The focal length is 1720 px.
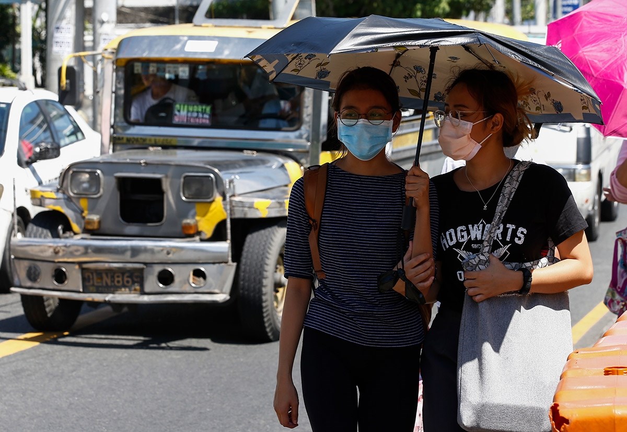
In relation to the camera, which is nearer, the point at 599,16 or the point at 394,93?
the point at 394,93

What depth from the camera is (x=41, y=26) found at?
62118 mm

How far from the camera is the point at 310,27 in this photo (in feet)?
16.6

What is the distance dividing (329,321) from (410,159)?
35.8 feet

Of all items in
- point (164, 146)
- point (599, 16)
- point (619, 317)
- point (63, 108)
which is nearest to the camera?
point (619, 317)

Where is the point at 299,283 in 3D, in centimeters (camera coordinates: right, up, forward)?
(-4, -21, 537)

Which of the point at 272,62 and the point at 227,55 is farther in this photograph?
the point at 227,55

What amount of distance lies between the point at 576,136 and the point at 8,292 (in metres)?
7.36

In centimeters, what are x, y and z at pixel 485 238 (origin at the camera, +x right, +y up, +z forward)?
(50, -7, 503)

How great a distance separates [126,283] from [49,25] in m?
17.4

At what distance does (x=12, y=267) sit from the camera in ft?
39.7

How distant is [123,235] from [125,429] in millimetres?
3349

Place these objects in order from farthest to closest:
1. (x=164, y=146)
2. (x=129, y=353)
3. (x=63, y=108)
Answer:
(x=63, y=108), (x=164, y=146), (x=129, y=353)

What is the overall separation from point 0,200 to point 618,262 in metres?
8.06

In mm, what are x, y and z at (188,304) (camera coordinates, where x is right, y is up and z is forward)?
(-1060, -748, 14558)

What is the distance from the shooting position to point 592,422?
3495 mm

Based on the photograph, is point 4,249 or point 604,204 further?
point 604,204

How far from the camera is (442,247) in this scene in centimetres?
521

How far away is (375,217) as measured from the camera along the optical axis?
17.0 feet

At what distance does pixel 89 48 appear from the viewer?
121 feet

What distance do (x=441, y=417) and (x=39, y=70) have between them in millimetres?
60793

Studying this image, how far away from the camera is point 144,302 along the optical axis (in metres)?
11.4

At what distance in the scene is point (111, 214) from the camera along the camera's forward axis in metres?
12.2
